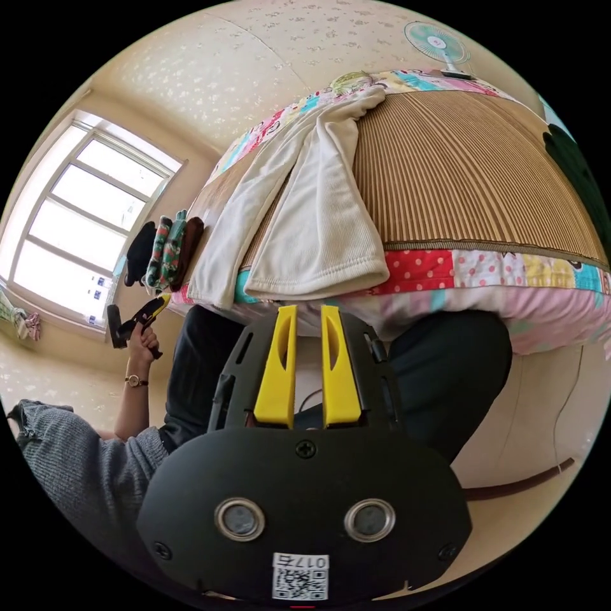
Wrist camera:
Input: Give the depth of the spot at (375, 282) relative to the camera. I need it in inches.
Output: 8
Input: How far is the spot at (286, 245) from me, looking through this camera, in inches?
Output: 11
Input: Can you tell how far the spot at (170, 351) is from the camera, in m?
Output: 1.48
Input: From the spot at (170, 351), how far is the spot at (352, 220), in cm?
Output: 197
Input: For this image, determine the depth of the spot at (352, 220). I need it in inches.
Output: 8
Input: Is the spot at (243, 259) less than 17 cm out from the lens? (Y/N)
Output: N.
